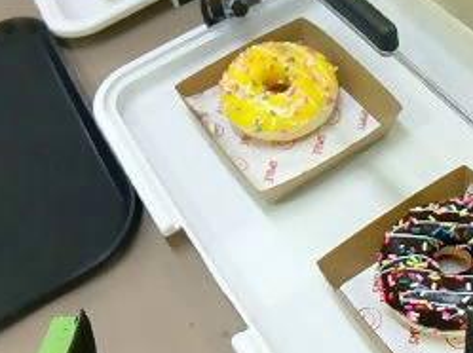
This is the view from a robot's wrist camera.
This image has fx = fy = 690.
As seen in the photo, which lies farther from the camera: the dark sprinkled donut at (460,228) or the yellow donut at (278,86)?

the yellow donut

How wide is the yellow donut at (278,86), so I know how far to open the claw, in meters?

about 0.095 m

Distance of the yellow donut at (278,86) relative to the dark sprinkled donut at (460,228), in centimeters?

about 20.1 cm

